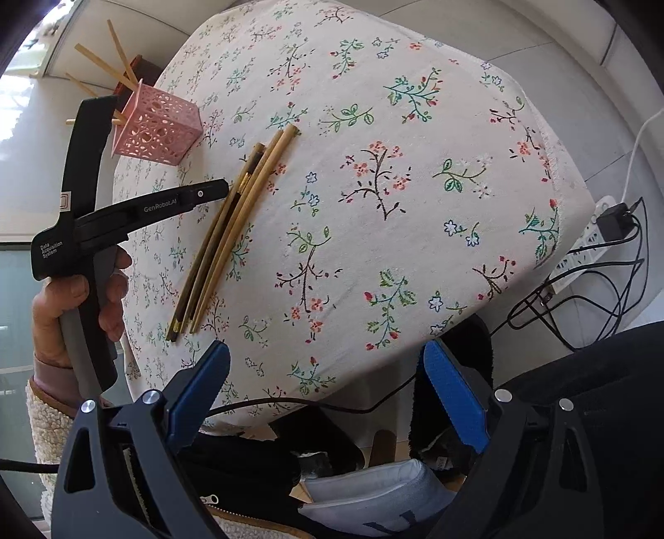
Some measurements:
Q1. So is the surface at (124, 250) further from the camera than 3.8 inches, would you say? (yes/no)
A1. yes

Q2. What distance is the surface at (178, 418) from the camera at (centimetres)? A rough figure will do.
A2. About 6 centimetres.

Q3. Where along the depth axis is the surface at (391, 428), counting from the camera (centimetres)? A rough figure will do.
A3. About 43 centimetres from the camera.

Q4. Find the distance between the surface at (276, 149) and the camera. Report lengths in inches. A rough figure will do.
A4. It's 8 inches away.

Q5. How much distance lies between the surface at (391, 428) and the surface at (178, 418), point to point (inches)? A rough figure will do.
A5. ~19 inches

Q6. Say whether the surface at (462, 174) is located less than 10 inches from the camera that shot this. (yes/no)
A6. yes

